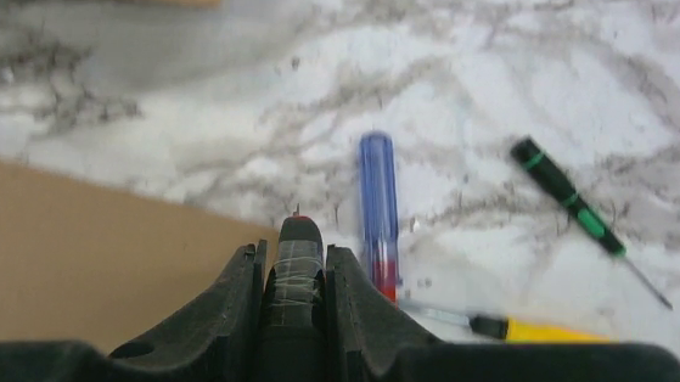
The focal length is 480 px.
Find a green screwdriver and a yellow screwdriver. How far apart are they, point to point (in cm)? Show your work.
Green screwdriver: pixel (527, 151), depth ≈ 30.9 cm
Yellow screwdriver: pixel (510, 330), depth ≈ 28.8 cm
Offset across the image ≈ 11.2 cm
Depth offset = 30.9 − 28.8 = 2.1 cm
Distance = √(offset across the image² + depth offset²) = √(11.2² + 2.1²) = 11.4 cm
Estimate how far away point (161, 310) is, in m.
0.231
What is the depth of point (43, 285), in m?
0.229
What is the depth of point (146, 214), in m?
0.238
